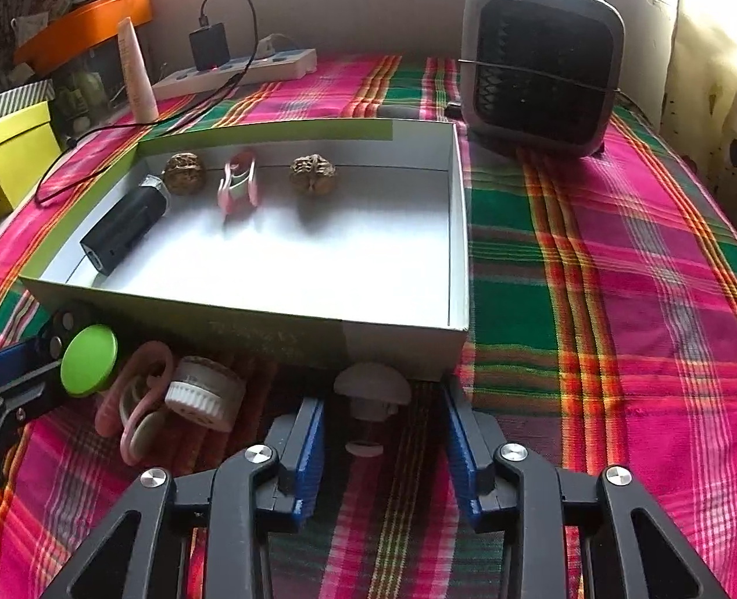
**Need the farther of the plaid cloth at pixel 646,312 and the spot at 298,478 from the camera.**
the plaid cloth at pixel 646,312

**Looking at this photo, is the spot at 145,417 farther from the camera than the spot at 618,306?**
no

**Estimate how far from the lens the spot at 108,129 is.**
36.7 cm

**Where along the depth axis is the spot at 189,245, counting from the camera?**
18.5 cm

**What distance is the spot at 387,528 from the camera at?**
9.8 cm

